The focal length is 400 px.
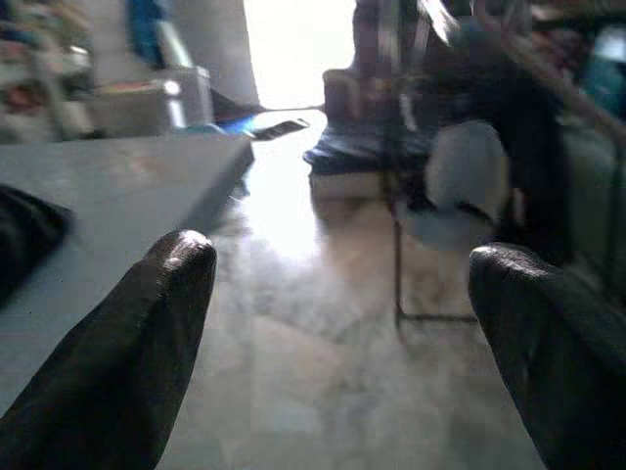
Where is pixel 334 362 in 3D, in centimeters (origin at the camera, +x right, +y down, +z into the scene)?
(4.2, 34.9, 107.0)

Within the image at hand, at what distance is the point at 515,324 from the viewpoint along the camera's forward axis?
80 mm

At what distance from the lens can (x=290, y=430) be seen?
3.014ft

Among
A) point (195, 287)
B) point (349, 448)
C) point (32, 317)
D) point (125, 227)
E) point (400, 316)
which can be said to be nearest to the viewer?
point (195, 287)

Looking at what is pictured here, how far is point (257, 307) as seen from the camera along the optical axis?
1.273 meters

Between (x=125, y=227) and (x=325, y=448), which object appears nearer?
(x=125, y=227)

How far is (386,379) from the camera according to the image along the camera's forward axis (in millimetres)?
1013

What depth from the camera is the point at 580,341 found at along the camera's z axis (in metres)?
0.062

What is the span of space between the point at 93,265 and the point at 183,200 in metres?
0.105

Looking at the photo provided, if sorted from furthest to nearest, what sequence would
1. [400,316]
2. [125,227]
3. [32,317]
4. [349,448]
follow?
[400,316] > [349,448] > [125,227] > [32,317]

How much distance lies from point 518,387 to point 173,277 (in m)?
0.071

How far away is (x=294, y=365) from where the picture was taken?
1070 millimetres

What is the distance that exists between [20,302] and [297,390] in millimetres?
837

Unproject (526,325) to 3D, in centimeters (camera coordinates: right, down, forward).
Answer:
(4.0, 1.8, 7.6)

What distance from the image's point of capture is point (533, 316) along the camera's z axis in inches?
2.90

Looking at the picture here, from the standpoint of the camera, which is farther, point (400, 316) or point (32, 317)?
point (400, 316)

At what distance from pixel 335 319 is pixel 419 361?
27.4 cm

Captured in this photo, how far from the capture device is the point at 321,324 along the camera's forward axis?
3.923 ft

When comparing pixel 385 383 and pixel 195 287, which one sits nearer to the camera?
pixel 195 287

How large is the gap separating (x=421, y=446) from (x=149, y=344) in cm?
95.8

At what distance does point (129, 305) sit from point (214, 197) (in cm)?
33.9

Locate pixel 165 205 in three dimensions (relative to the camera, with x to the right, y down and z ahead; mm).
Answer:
(-139, -25, 363)

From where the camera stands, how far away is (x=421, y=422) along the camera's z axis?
0.913m
